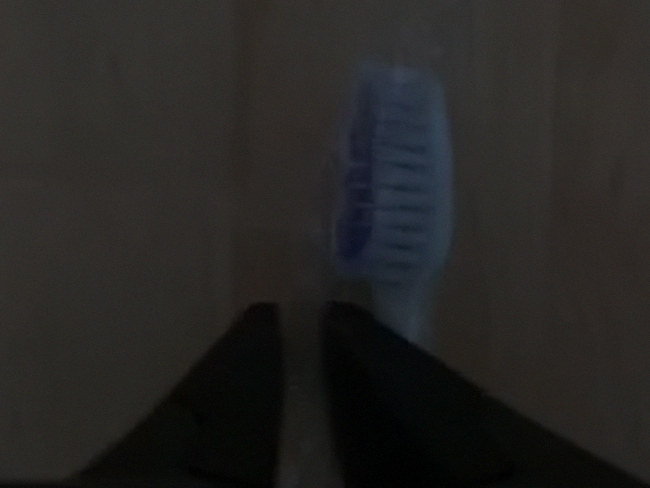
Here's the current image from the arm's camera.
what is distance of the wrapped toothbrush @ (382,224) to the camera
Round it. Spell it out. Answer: Ten centimetres.
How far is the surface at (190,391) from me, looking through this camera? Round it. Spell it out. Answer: Eight centimetres.
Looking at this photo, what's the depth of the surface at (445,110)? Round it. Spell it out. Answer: Eleven centimetres.
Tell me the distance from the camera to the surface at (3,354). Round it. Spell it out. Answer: Eleven centimetres.
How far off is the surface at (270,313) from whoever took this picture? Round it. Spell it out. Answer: Ten centimetres.
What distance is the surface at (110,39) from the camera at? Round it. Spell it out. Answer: Eleven centimetres.
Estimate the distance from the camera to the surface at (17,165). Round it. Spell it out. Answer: Eleven centimetres.
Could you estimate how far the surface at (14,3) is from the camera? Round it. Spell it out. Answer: Eleven centimetres.
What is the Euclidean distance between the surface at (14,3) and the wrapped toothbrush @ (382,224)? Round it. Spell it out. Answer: Seven centimetres.
